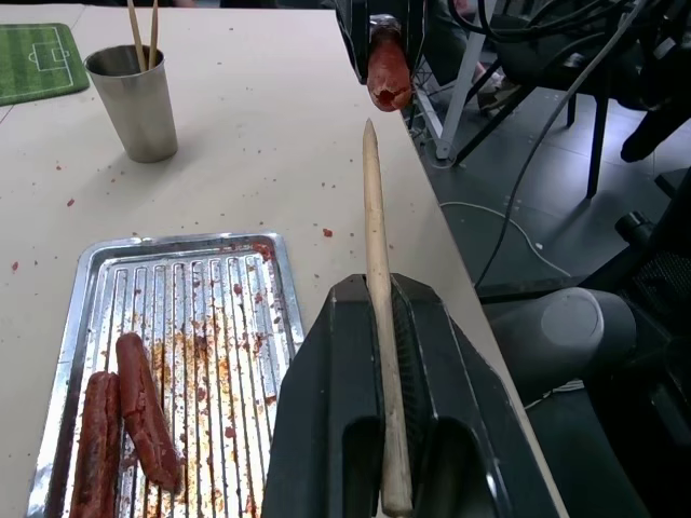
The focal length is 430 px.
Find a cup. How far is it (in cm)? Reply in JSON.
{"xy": [133, 103], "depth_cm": 34.5}
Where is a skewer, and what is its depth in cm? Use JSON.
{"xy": [375, 216], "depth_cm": 11.1}
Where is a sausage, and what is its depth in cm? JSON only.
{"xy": [388, 76], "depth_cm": 14.7}
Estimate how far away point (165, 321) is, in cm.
26.8
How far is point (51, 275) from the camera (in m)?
0.292
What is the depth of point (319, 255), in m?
0.313
